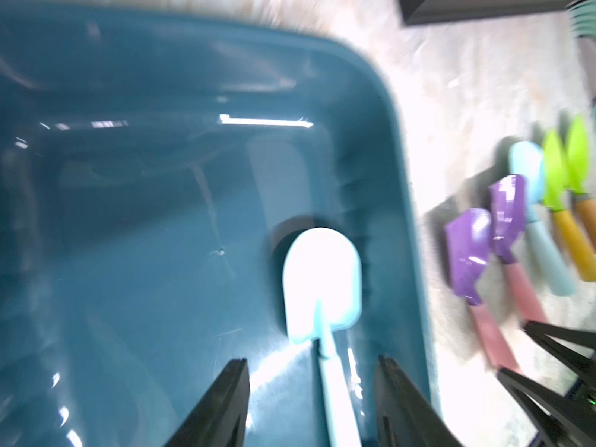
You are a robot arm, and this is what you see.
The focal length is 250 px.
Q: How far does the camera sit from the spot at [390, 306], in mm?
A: Roughly 189 mm from the viewpoint.
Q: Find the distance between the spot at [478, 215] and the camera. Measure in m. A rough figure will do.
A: 0.26 m or so.
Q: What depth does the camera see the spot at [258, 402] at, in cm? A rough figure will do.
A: About 19 cm from the camera.
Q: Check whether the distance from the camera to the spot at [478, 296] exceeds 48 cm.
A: No
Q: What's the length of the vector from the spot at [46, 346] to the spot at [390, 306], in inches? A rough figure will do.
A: Around 9 in, point to point.
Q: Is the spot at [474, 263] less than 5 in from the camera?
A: No
